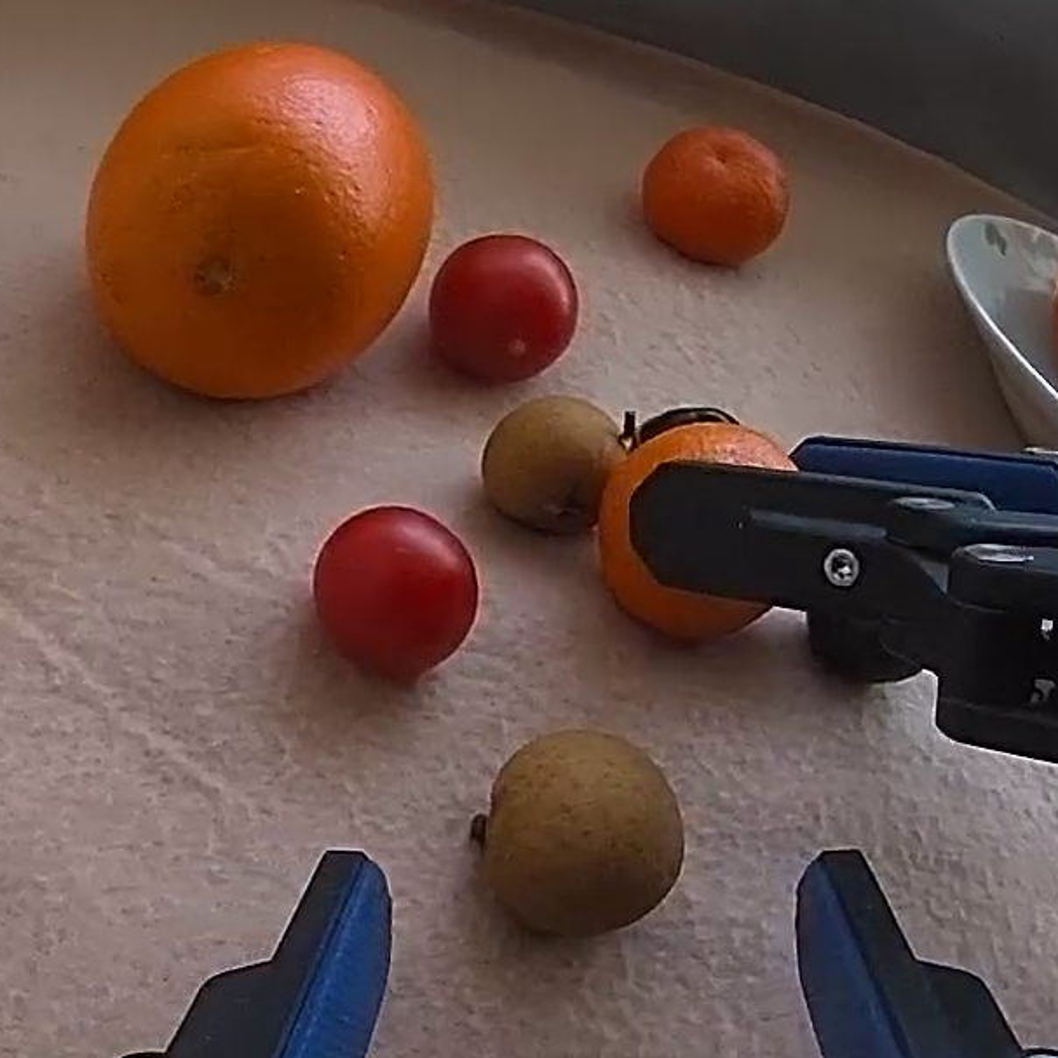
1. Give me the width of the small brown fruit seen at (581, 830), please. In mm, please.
26
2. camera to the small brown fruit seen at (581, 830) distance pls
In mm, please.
131
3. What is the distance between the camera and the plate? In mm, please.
336
